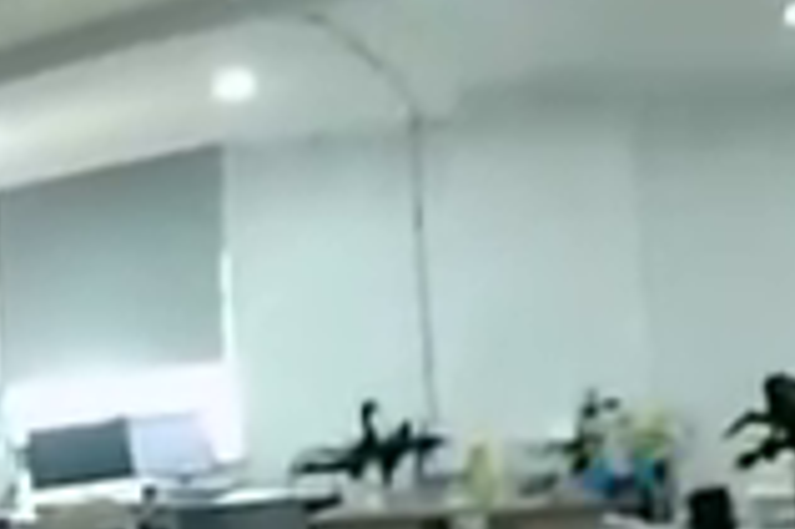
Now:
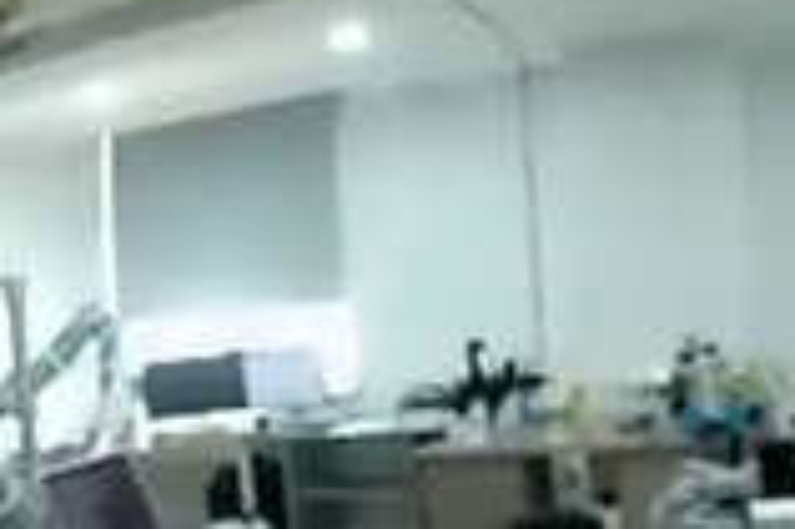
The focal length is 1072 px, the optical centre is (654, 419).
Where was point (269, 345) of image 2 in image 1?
[154, 410]
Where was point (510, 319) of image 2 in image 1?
[400, 381]
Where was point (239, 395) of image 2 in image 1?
[124, 463]
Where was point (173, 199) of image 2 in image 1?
[53, 258]
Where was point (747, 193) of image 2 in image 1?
[644, 244]
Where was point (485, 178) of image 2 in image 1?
[372, 235]
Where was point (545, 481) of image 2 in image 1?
out of view
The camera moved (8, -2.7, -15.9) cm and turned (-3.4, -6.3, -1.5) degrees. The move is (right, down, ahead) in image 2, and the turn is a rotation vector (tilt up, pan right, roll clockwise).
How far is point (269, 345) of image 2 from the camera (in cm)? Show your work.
Same point in image 1: (154, 410)
Lens distortion: too large to triangulate
Depth by eye ≈ 547.9 cm
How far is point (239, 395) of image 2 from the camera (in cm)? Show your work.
Same point in image 1: (124, 463)
Lens distortion: too large to triangulate
Depth by eye ≈ 543.5 cm
